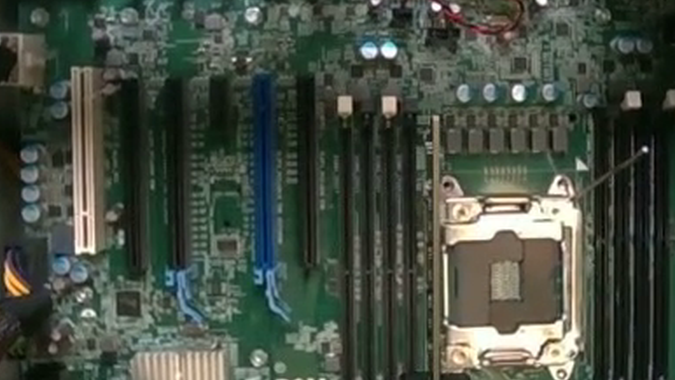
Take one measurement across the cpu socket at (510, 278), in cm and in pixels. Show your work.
Actual size ≈ 8.2 cm
Endpoints: (510, 197), (510, 365)
Apparent size = 365 − 197 = 168 px
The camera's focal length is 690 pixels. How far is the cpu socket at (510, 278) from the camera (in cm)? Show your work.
Depth = focal length × actual size / apparent size = 690 × 8.2 / 168 = 33.7 cm
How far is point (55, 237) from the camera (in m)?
0.323
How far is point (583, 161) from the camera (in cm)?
34.0
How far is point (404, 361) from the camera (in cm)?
33.6
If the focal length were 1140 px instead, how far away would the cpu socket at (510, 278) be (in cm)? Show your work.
Depth = focal length × actual size / apparent size = 1140 × 8.2 / 168 = 55.6 cm
